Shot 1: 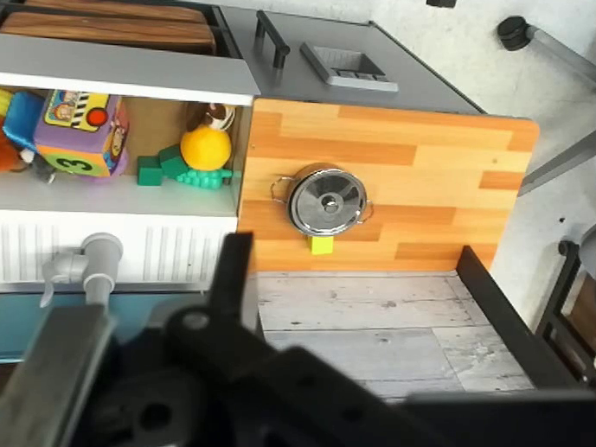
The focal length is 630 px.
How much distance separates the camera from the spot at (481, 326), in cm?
77.6
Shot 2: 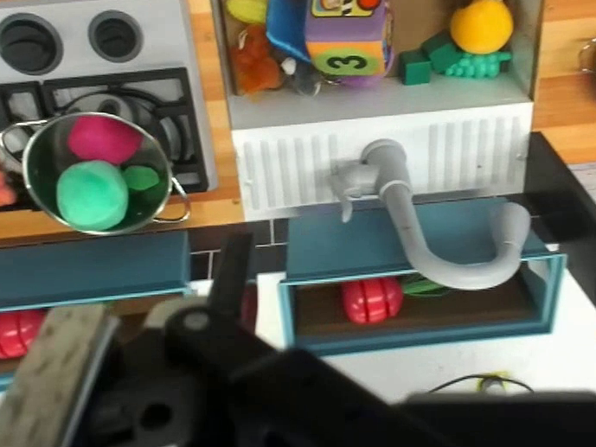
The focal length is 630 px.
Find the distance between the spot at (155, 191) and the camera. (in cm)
59.7
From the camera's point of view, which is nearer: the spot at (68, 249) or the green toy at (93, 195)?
green toy at (93, 195)
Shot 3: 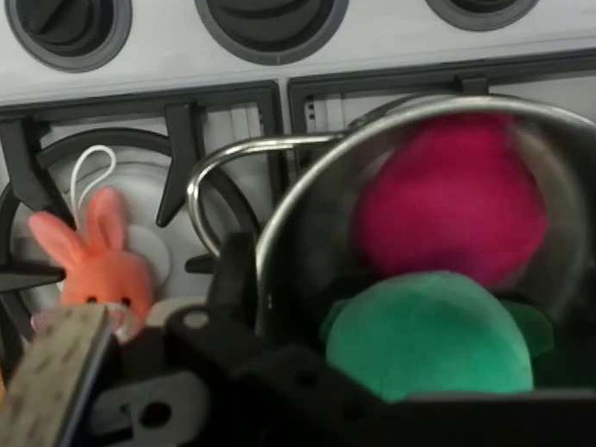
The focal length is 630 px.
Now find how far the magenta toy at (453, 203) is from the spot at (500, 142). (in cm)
2.5
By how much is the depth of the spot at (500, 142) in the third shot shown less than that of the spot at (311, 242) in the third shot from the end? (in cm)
58.9
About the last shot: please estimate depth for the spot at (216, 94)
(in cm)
24.8
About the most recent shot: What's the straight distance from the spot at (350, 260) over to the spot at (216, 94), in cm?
8.5
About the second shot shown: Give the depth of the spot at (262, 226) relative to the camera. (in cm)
68.1
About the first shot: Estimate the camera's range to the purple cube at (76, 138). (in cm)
67.3
